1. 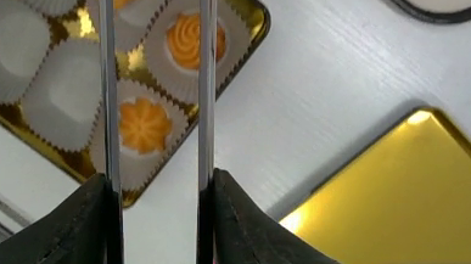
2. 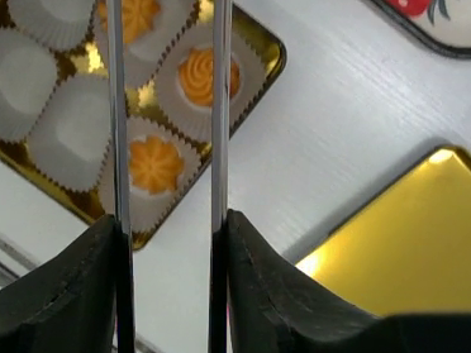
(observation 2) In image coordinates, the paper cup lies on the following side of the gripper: left.
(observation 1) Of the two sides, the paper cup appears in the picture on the left.
